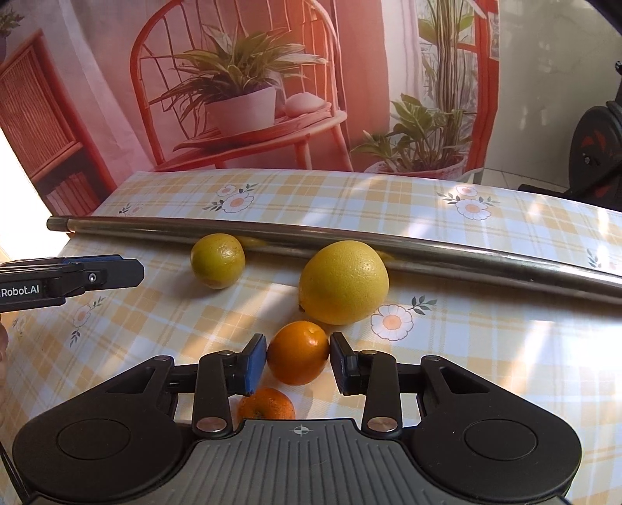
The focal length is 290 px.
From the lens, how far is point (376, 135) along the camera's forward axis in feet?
2.06

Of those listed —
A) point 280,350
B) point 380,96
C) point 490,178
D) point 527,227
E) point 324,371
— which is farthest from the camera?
point 490,178

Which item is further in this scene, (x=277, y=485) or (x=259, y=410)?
(x=259, y=410)

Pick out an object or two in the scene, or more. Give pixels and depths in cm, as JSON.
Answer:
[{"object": "steel rod", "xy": [271, 237], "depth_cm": 24.1}, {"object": "printed backdrop", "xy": [240, 86], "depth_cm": 45.8}, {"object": "large yellow citrus", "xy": [344, 282], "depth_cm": 17.4}, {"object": "yellow plaid cloth", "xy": [486, 350], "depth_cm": 16.6}]

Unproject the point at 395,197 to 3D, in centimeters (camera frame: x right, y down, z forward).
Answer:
(10.4, -7.9, 28.9)

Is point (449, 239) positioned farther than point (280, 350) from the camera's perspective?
Yes

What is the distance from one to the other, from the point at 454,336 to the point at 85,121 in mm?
668

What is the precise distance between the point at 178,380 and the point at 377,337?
144mm

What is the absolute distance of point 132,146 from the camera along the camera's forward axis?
1.592 feet

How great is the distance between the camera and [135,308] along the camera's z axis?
253mm

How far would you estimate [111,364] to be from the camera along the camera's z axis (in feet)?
0.70

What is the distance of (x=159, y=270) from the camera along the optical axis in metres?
0.28

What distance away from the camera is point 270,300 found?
0.758ft

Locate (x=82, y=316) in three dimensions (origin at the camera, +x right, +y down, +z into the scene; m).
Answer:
(-0.243, 0.051, 0.260)

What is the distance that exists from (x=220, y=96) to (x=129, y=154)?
222 millimetres

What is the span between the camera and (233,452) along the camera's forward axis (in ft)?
0.16

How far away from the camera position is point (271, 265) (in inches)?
10.03

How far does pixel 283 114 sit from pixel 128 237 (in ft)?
1.27
